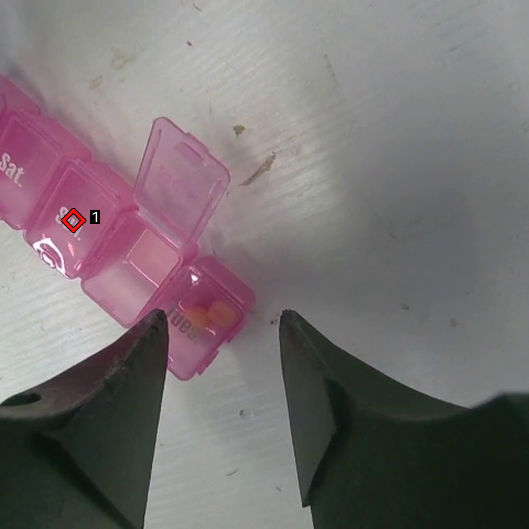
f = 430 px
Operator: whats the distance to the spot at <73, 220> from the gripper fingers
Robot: ~0.065 meters.
